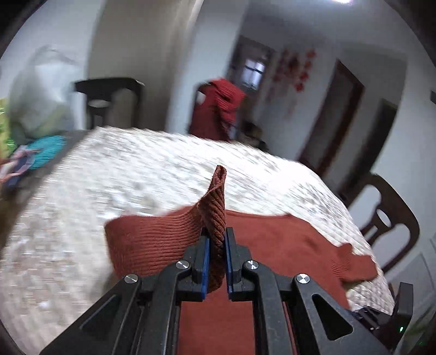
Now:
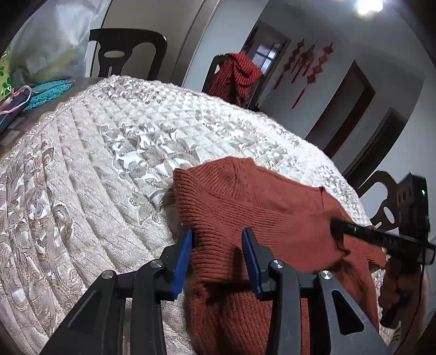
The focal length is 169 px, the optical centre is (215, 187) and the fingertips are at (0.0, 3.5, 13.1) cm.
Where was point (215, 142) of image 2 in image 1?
[179, 192]
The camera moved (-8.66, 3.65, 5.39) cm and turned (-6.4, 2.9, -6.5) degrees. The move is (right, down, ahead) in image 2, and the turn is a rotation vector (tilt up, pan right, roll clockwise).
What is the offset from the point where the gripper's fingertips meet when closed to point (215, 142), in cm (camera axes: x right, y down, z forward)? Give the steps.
Match in image 1: (179, 192)
Lens distortion: small
Corrected for the turn = (179, 192) rotated by (6.4, -2.9, 6.5) degrees = (171, 168)
Parallax in x = 171 - 215 = -44 px
Pixels from centre = 171 - 215 = -44 px
Depth = (focal length * move right - pixels from centre * move ahead) / parallax = (169 * (-8.66) - (-44) * 5.39) / (-44) = (-1463.54 - (-237.16)) / (-44) = -1226.38 / (-44) = 27.9 cm
Right of the camera ~ 0.0 cm
Down from the camera ~ -7.7 cm
From the fingertips = (right, down, depth) - fingertips = (0.0, -7.7, 27.9) - (0.0, 3.5, 13.1) = (0.0, -11.2, 14.8) cm
If I closed now, would that point be between the fingertips? no
